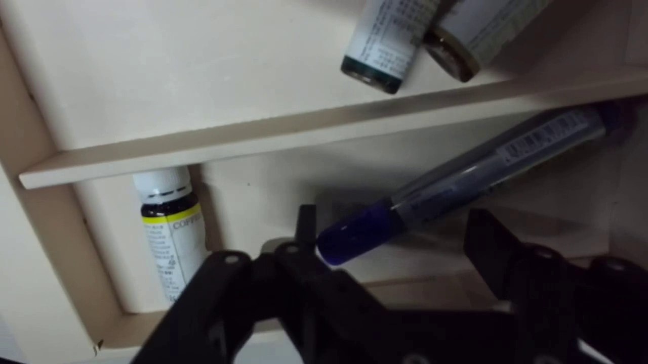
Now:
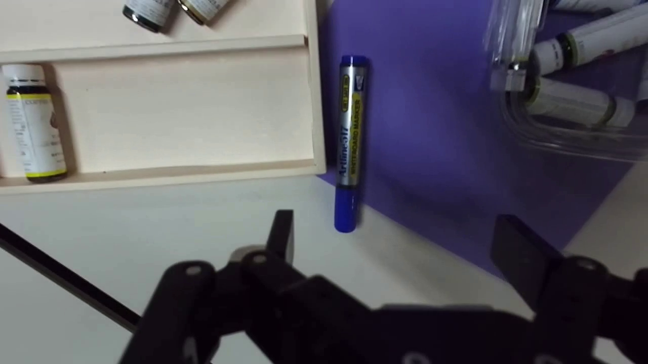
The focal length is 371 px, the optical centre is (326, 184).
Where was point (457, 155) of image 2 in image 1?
out of view
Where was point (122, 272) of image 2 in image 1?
out of view
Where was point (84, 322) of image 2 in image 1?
out of view
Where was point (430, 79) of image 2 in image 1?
out of view
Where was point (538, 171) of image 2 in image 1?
out of view
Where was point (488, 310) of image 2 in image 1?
on the gripper
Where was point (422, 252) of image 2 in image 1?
out of view
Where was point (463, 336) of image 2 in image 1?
on the gripper
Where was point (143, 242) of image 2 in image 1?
out of view
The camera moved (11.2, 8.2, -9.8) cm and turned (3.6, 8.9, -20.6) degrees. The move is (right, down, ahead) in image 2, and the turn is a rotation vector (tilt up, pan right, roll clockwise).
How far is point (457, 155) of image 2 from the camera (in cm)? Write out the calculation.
In image 1: out of view, so can't triangulate
Depth ≈ 28.3 cm
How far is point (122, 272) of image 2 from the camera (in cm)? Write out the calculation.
In image 1: out of view, so can't triangulate
Depth ≈ 30.9 cm
